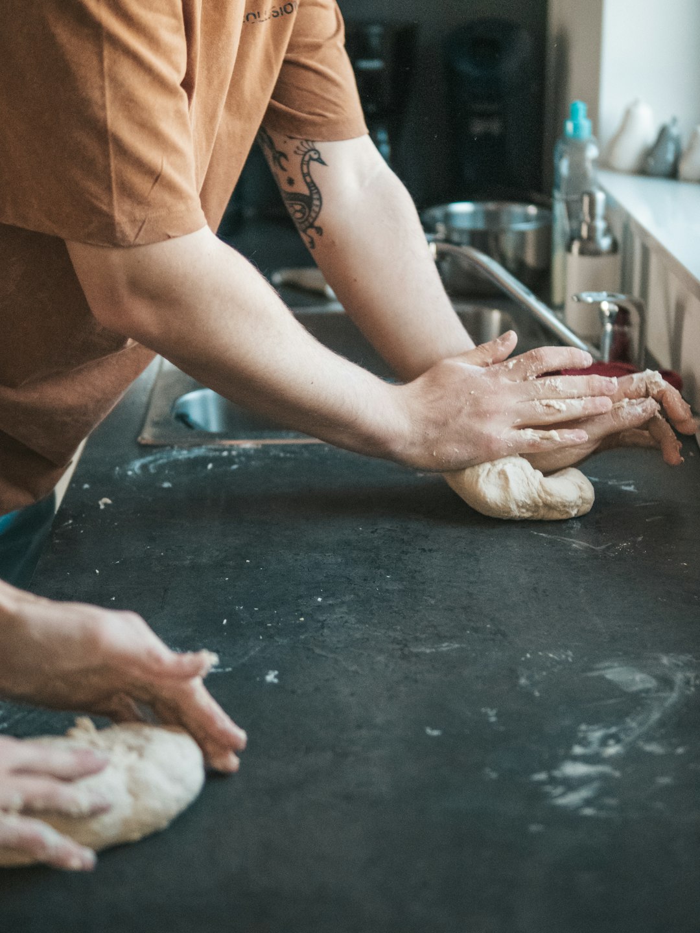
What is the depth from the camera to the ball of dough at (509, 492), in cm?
112.7
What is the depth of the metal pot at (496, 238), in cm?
207.6
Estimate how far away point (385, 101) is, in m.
2.229
